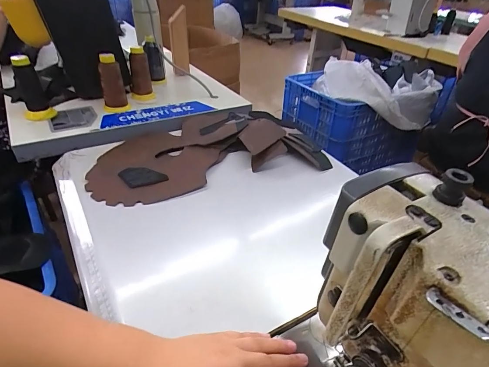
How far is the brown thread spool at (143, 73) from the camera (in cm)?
78.1
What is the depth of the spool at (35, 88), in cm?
64.6
